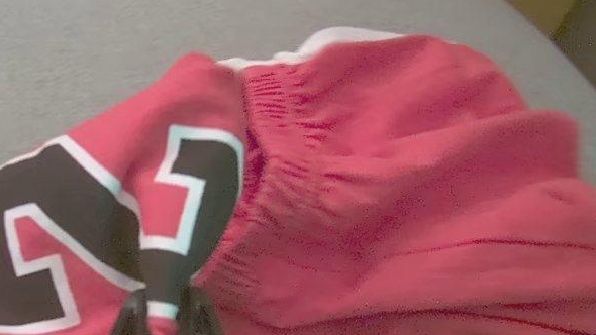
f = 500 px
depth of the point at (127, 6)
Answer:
~32.9 centimetres
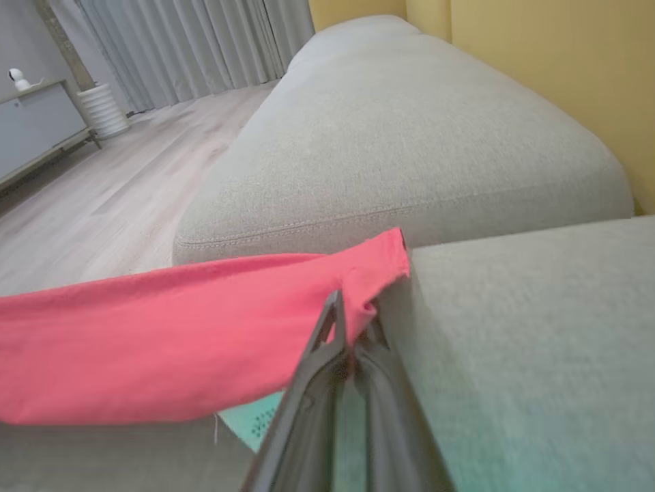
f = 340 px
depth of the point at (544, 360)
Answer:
~13.6 centimetres
